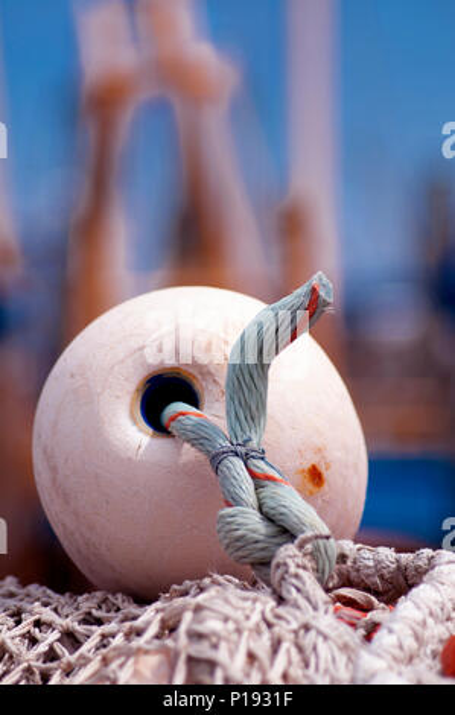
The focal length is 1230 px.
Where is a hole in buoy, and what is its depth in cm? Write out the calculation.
Position in the image: (165, 397)
Edges: (140, 416), (189, 378)
Size in pixels = √((189 − 140)² + (416 − 378)²) = 62 px
Physical size ≈ 2.9 cm
Depth = focal length × physical size ÷ size in pixels = 1230 × 2.9 ÷ 62 = 57.5 cm
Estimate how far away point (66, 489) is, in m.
0.560
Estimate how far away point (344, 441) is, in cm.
56.9
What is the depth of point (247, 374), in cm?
51.2
